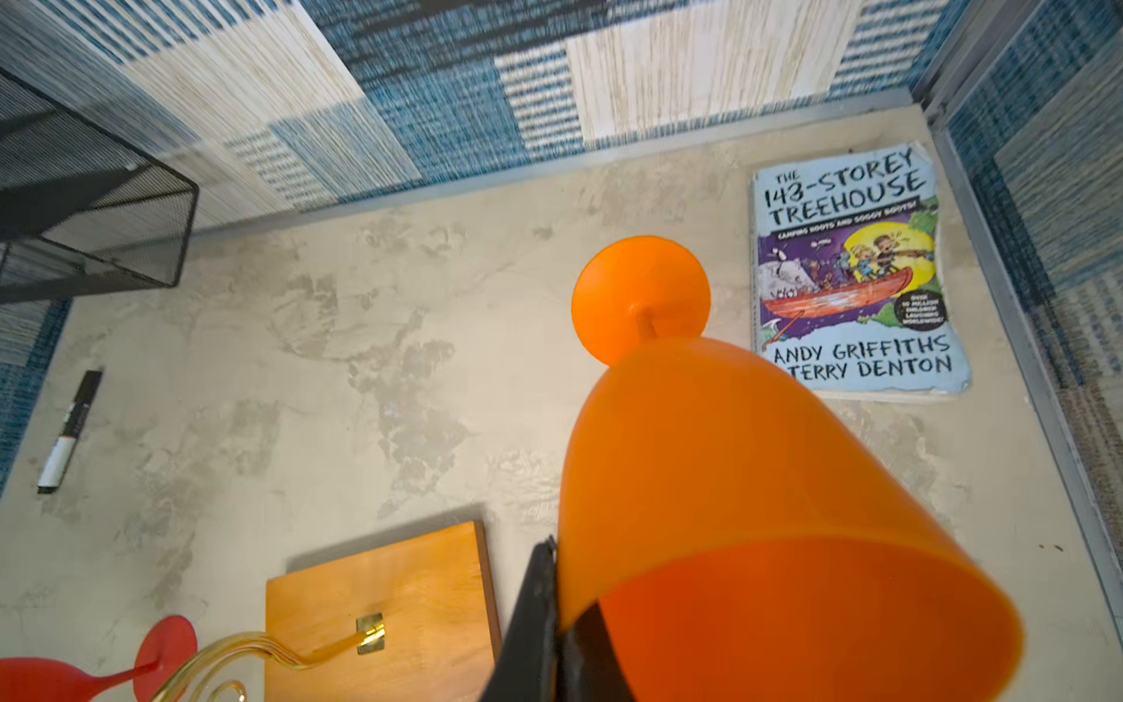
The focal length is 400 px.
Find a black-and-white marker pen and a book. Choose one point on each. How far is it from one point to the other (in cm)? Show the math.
Black-and-white marker pen: at (88, 388), depth ≈ 52.0 cm
Book: at (855, 330), depth ≈ 30.7 cm
Gap across the image ≈ 85.3 cm
Depth gap = 52.0 - 30.7 = 21.3 cm
Distance = sqrt(gap across the image^2 + depth gap^2) = sqrt(85.3^2 + 21.3^2) = 87.9 cm
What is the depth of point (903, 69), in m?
0.388
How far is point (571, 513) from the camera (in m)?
0.081
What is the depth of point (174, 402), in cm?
48.6
